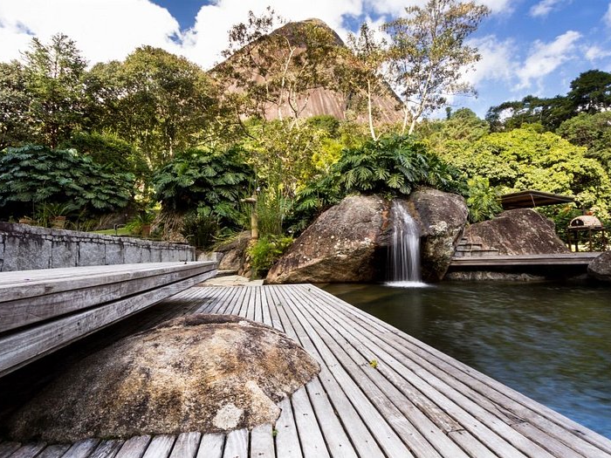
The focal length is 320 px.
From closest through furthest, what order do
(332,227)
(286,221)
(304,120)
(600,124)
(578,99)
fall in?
1. (332,227)
2. (286,221)
3. (304,120)
4. (600,124)
5. (578,99)

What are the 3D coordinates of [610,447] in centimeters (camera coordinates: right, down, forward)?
(104, 74, 104)

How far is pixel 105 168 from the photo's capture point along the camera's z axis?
11479mm

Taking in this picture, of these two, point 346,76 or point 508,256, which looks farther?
point 346,76

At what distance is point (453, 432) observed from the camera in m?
1.11

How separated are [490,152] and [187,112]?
16394 millimetres

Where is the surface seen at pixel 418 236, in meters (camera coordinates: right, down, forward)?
(2.47, 0.17, 6.80)

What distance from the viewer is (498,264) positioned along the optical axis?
25.3 feet

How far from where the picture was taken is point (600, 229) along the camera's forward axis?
411 inches

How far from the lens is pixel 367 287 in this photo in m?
6.54

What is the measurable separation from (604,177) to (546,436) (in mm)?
22033

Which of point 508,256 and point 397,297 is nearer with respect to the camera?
point 397,297

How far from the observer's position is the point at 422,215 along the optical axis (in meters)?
7.03

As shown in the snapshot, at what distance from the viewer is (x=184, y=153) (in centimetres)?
1028

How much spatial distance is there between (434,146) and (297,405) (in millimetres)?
20531

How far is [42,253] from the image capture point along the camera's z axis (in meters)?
2.65

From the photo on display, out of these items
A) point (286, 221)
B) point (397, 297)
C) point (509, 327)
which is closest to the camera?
point (509, 327)

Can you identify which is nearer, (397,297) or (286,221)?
(397,297)

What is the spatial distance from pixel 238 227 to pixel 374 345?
774 centimetres

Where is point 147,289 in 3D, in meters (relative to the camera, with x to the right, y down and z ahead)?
(-0.91, 0.35, 1.89)

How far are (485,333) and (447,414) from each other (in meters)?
2.90

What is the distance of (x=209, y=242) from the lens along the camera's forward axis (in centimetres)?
873

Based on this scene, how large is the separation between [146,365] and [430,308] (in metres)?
4.31
